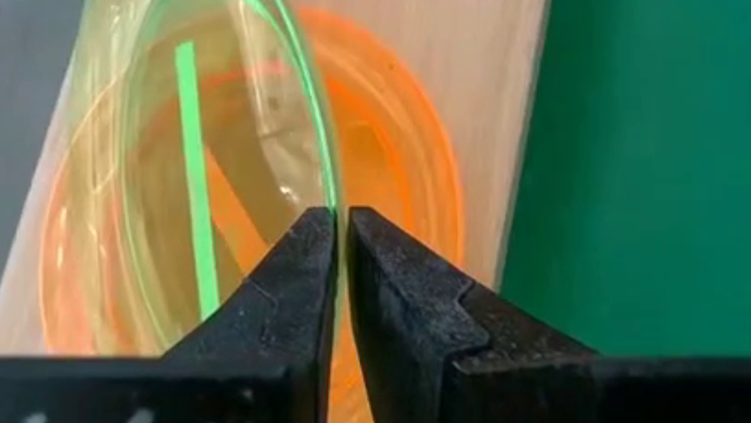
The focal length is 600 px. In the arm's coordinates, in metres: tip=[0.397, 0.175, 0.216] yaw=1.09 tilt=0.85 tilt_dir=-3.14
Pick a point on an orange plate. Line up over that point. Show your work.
Orange plate: pixel (406, 163)
Where the gripper would land: (521, 323)
Gap right in the image ≈ -0.006 m
Gap up in the image ≈ 0.034 m
Image right, in the arm's axes = (cos(yaw), sin(yaw)) = (cos(1.09), sin(1.09)) = (0.462, 0.887)
Image up, in the arm's axes = (-sin(yaw), cos(yaw)) = (-0.887, 0.462)
Move = gap right · image right + gap up · image up = -0.006 · (0.462, 0.887) + 0.034 · (-0.887, 0.462) = (-0.033, 0.010) m
Target = tip + move = (0.397, 0.175) + (-0.033, 0.010) = (0.364, 0.185) m
Distance to move = √((-0.033)² + 0.010²) = 0.034 m
Already lined up (within 0.02 m)? 0.034 ≥ 0.02, so no
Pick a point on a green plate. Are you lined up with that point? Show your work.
Green plate: pixel (194, 113)
Where the gripper would land: (521, 323)
Gap right in the image ≈ -0.056 m
Gap up in the image ≈ 0.046 m
Image right, in the arm's axes = (cos(yaw), sin(yaw)) = (cos(1.09), sin(1.09)) = (0.462, 0.887)
Image up, in the arm's axes = (-sin(yaw), cos(yaw)) = (-0.887, 0.462)
Move = gap right · image right + gap up · image up = -0.056 · (0.462, 0.887) + 0.046 · (-0.887, 0.462) = (-0.067, -0.028) m
Target = tip + move = (0.397, 0.175) + (-0.067, -0.028) = (0.330, 0.147) m
Distance to move = √((-0.067)² + (-0.028)²) = 0.073 m
Lined up (within 0.02 m)? 0.073 ≥ 0.02, so no
